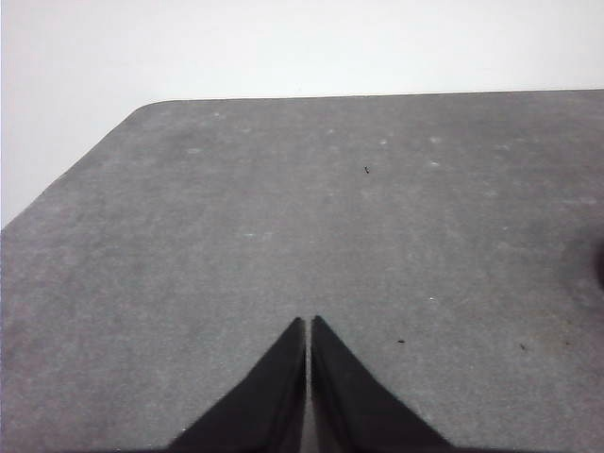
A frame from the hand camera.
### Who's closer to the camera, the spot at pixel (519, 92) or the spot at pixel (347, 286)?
The spot at pixel (347, 286).

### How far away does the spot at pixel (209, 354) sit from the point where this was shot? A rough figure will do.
27 centimetres.

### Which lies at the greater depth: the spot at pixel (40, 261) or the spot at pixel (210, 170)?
The spot at pixel (210, 170).

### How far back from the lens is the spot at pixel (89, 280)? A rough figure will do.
33 centimetres.

